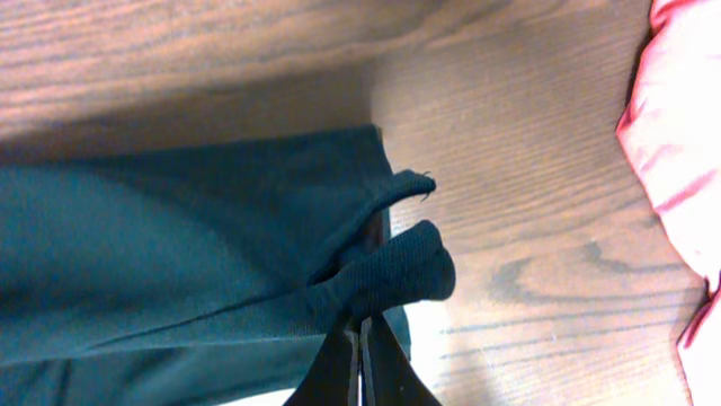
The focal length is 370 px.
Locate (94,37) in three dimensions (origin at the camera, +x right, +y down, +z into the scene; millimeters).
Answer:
(-196, -121, 269)

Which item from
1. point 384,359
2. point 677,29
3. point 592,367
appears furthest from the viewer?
point 592,367

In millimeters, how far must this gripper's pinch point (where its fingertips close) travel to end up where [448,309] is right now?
233

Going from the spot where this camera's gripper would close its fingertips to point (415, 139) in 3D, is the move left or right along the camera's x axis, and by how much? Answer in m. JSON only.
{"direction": "right", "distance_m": 0.045}

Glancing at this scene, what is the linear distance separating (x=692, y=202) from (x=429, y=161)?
21.4 centimetres

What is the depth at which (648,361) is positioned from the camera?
0.317 m

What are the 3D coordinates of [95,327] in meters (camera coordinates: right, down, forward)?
(-0.185, 0.089, 0.256)

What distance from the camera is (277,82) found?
276 mm

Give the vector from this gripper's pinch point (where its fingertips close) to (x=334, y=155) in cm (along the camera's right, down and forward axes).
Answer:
(-1.8, -7.0, 18.8)

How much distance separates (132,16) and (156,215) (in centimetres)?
14.8

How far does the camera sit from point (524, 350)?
1.030 feet

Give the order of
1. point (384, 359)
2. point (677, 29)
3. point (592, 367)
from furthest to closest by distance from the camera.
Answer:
point (592, 367)
point (677, 29)
point (384, 359)

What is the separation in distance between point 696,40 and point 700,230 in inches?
5.79

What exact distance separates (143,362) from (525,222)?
323 millimetres

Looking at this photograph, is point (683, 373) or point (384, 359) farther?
point (683, 373)

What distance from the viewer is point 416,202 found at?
292 mm

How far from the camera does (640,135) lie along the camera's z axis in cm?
28.0

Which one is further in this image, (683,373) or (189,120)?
(683,373)

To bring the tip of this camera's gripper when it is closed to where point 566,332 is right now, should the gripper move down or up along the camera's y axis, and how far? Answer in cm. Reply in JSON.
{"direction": "down", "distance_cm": 7.8}

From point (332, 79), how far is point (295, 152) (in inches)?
2.45

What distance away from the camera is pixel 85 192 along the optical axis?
262 millimetres

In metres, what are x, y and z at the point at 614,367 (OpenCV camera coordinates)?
(0.226, 0.145, 0.317)

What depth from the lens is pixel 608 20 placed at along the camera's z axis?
272mm

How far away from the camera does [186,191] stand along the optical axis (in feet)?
0.905

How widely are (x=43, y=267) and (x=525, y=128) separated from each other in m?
0.373

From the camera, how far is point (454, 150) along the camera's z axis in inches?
11.26
